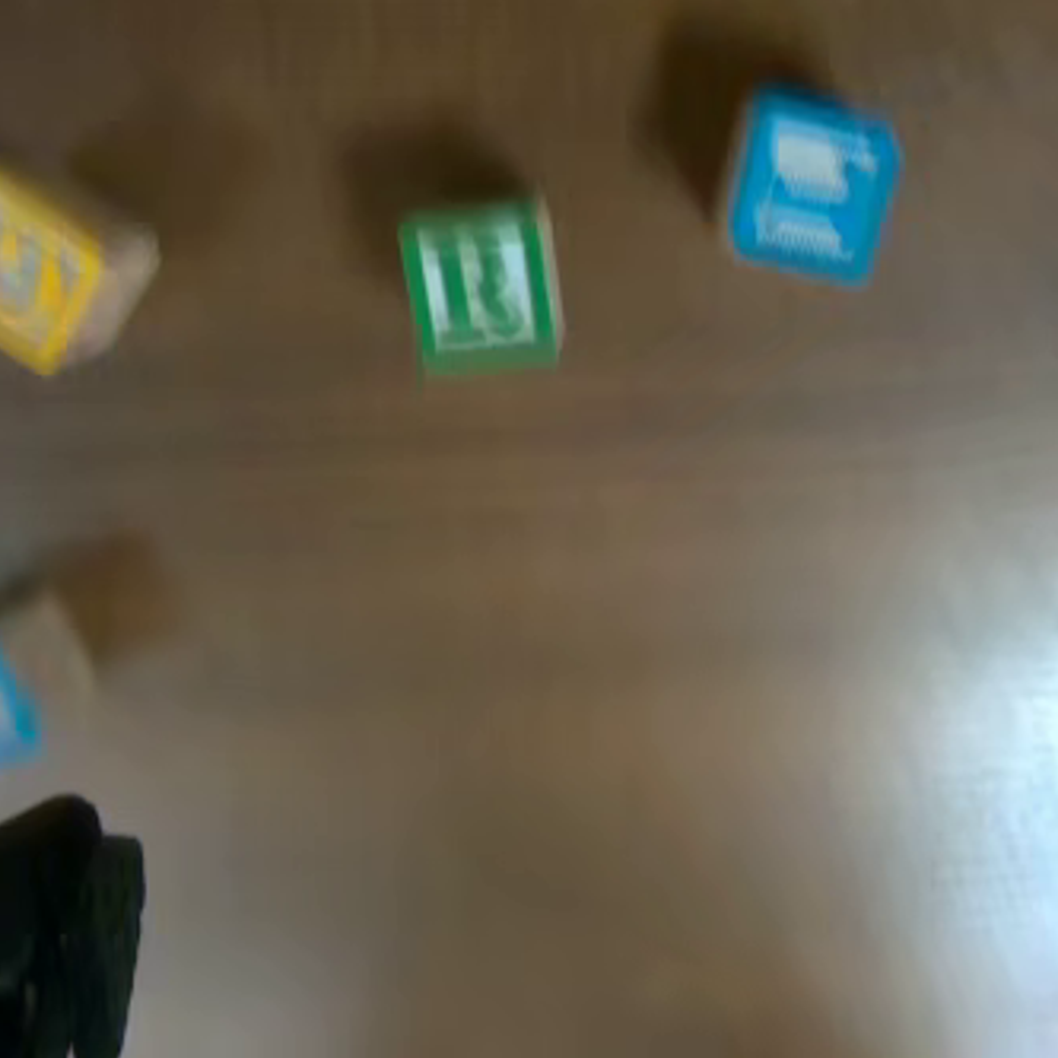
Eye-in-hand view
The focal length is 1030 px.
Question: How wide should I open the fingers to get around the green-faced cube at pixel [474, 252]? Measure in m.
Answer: Approximately 0.032 meters.

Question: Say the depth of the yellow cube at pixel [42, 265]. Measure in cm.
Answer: Approximately 22.3 centimeters.

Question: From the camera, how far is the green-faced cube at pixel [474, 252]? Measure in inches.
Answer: Approximately 8.8 inches.

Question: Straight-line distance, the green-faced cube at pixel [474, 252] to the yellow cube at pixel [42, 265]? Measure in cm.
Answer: Approximately 9.4 centimeters.

